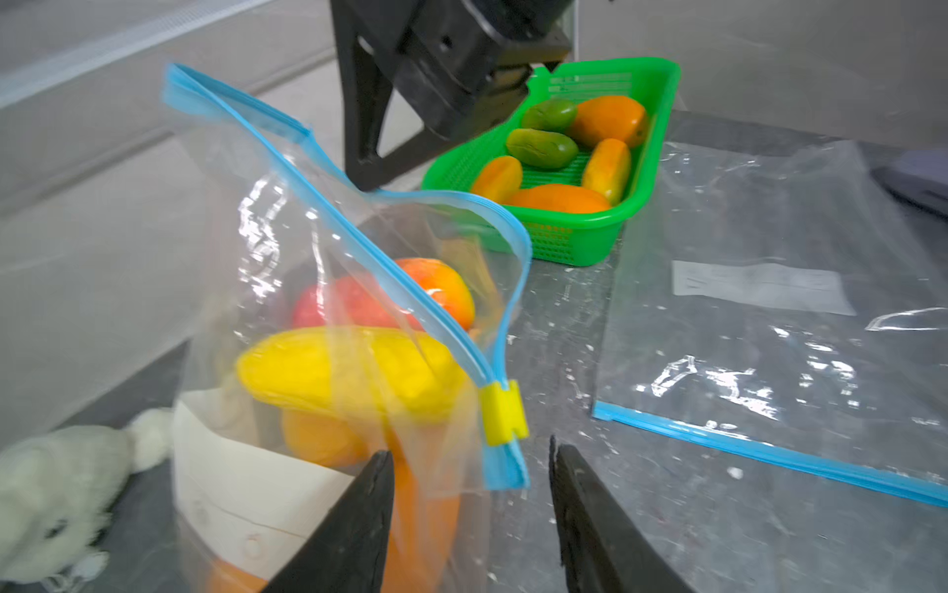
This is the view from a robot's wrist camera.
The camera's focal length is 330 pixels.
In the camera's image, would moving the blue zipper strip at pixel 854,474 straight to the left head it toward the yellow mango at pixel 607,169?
yes
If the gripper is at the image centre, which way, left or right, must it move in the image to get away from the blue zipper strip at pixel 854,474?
left
